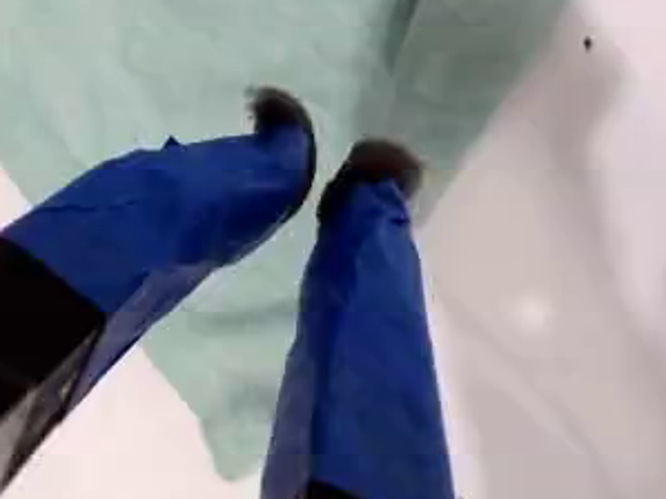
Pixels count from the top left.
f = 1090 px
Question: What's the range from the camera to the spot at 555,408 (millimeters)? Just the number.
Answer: 300

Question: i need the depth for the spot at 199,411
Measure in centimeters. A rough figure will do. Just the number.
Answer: 36

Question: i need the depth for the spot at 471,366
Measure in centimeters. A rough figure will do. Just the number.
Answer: 31

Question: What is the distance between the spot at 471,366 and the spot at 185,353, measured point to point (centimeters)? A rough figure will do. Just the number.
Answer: 10

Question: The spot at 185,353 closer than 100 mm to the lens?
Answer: nope

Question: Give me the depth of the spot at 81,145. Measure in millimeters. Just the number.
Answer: 359

